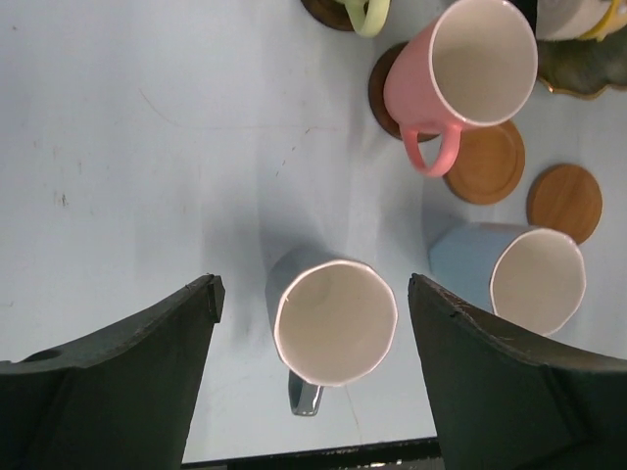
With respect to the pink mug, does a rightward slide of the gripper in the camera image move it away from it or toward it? toward it
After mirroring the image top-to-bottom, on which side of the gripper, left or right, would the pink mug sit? right
